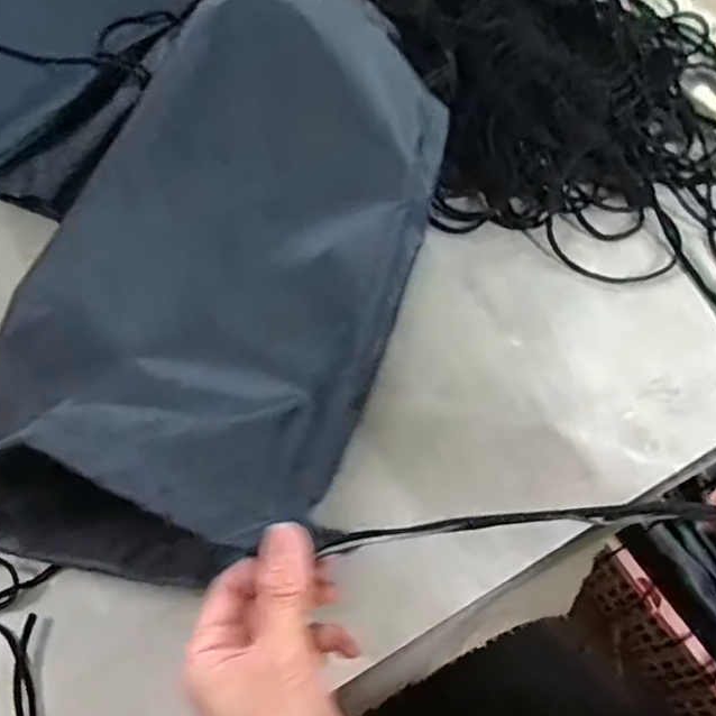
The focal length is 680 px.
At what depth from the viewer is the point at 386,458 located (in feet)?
1.355

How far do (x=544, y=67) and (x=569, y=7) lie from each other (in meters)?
0.092

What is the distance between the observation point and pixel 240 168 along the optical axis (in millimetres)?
474

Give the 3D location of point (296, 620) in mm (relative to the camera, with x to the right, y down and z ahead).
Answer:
(-26, 112, 274)

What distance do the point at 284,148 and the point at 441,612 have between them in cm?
30.9

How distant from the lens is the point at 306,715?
25.1 cm

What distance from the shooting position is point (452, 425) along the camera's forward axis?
0.424m

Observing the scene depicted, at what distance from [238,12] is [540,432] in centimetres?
34.3

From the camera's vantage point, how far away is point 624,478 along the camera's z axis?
1.354ft

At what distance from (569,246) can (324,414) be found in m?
0.249

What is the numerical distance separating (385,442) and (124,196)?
0.247 m

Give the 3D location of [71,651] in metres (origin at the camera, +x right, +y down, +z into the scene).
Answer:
(-0.160, 0.164, 0.354)

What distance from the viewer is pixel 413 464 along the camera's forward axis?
0.412 meters

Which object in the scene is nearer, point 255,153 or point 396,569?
point 396,569

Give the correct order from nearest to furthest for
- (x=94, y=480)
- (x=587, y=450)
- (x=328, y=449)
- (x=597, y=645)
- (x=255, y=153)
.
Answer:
1. (x=94, y=480)
2. (x=328, y=449)
3. (x=587, y=450)
4. (x=255, y=153)
5. (x=597, y=645)

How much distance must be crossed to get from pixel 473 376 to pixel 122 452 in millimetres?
227

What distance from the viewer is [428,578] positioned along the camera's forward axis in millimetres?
373

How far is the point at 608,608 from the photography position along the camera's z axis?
980 millimetres

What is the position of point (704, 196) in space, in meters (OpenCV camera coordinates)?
(0.244, -0.108, 0.519)

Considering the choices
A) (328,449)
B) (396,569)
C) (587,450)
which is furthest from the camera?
(587,450)

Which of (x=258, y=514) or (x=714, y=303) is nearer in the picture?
(x=258, y=514)

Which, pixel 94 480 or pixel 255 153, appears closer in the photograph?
pixel 94 480

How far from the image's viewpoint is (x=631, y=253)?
19.55 inches
